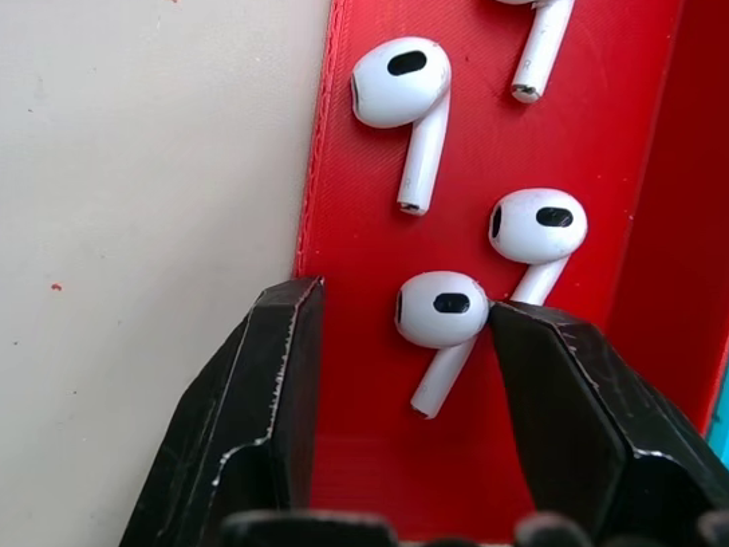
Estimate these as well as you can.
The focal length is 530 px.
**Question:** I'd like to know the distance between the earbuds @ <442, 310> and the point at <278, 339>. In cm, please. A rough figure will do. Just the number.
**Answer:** 3

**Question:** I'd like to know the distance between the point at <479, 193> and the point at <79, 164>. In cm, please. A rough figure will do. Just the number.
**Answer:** 8

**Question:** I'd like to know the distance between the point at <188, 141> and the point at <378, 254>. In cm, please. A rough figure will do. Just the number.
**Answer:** 4

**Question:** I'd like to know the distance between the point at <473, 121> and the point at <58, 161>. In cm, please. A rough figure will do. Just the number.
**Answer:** 8

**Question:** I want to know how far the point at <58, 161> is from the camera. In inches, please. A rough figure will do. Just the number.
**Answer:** 4

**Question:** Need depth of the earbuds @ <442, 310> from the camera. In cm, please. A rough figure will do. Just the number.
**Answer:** 10

